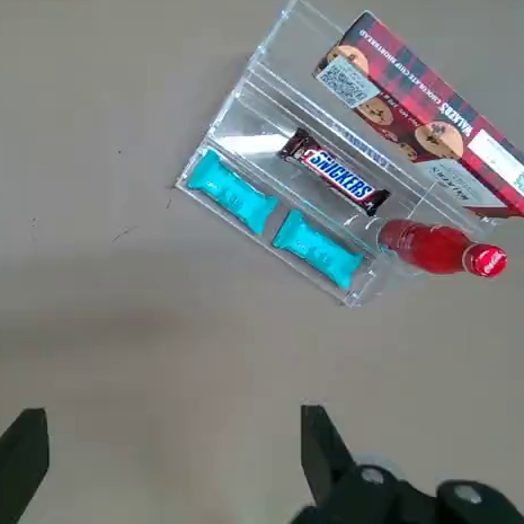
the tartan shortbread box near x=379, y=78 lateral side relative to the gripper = right
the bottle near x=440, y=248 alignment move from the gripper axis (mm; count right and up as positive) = [+240, +30]
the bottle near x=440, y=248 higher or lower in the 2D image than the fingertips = higher
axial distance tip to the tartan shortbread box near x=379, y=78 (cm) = 23.8
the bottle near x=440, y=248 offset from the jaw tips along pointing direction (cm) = 27.4
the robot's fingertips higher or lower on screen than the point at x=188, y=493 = higher
